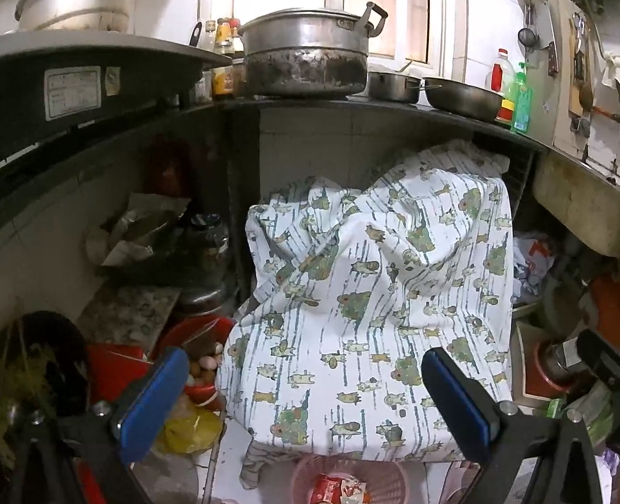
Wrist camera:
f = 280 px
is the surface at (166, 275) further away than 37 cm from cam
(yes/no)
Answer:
yes
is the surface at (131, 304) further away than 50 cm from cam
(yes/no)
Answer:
yes
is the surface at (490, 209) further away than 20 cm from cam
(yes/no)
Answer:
yes
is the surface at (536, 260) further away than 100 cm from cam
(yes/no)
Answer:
no
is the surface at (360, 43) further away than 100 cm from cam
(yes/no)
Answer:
no
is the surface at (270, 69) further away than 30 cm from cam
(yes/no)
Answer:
yes
